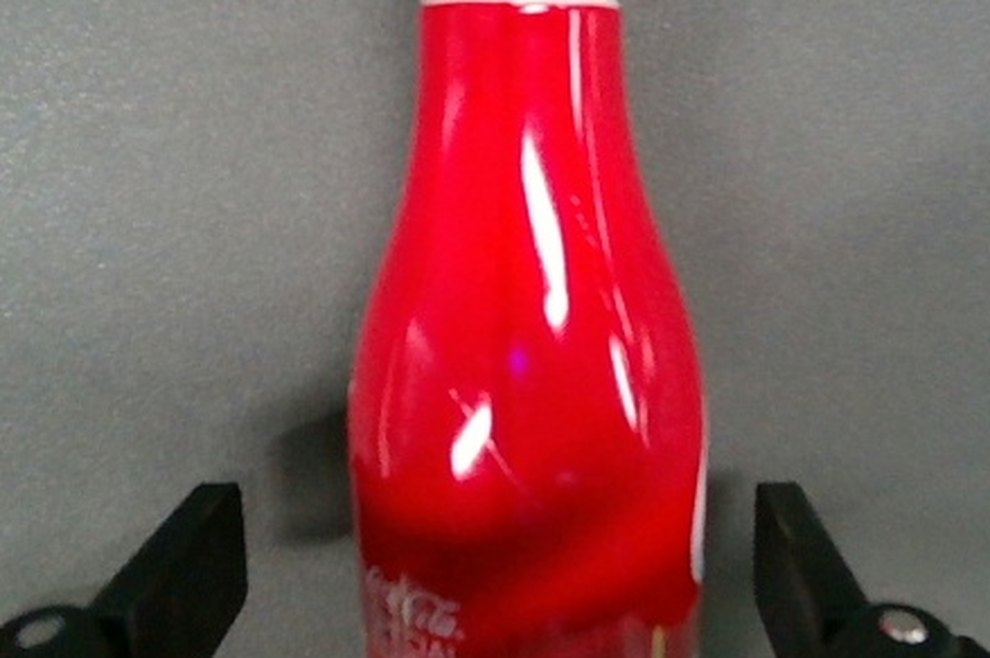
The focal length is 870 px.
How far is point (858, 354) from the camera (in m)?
0.155
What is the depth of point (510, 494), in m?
0.112
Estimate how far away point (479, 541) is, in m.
0.113
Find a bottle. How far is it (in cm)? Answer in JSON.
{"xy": [526, 404], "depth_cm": 11.2}
